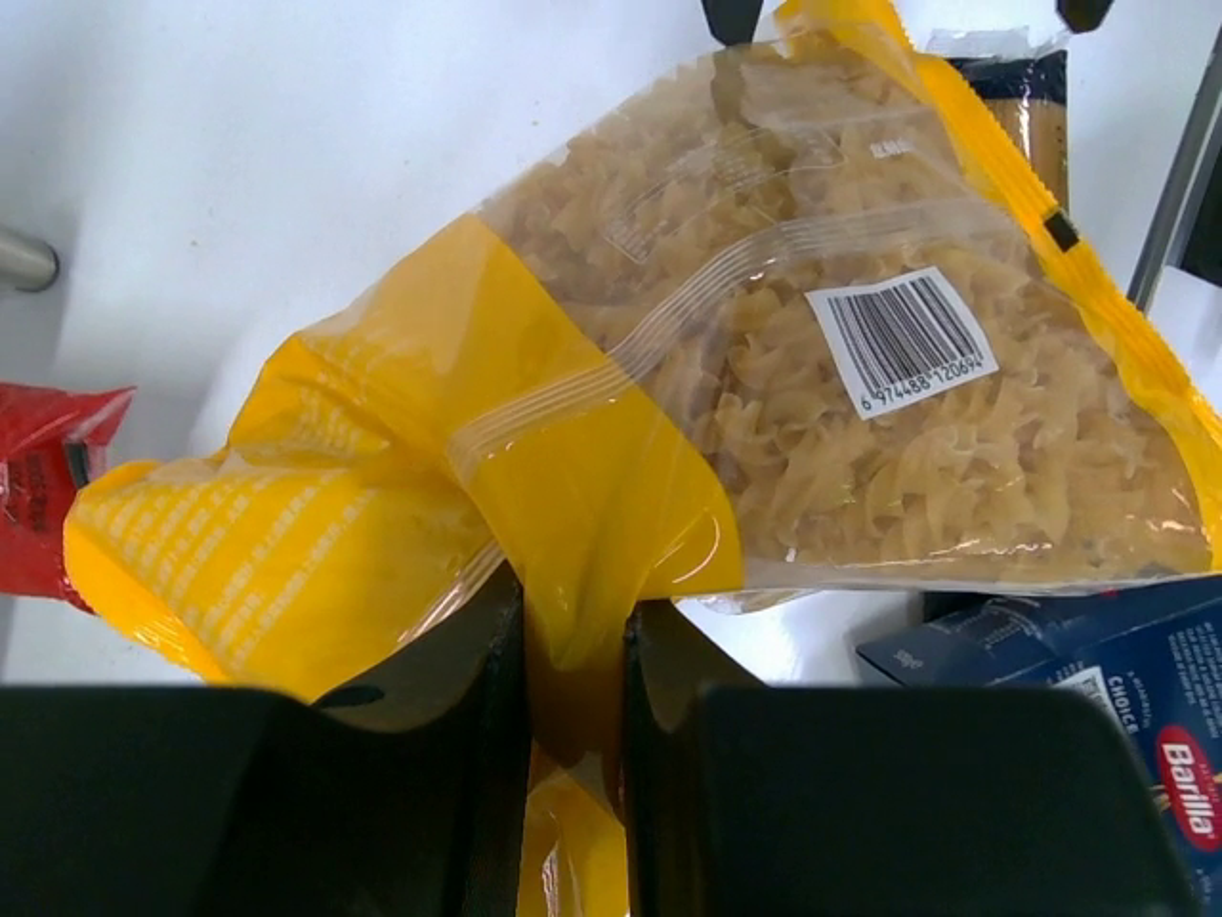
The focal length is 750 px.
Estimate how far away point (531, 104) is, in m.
0.371
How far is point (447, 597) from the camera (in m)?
0.123
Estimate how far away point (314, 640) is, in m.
0.125
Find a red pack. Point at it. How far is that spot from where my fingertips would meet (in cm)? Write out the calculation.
Where the fingertips would meet: pixel (580, 549), depth: about 14.9 cm
Red pack: pixel (58, 434), depth: about 26.4 cm
Ahead = object depth - fingertip depth = 26.4 - 14.9 = 11.5 cm
Right of the fingertips: about -19.1 cm
Down from the fingertips: about -2.8 cm
Straight-line distance = sqrt(ahead^2 + right^2 + down^2) = sqrt(11.5^2 + (-19.1)^2 + (-2.8)^2) = 22.5 cm
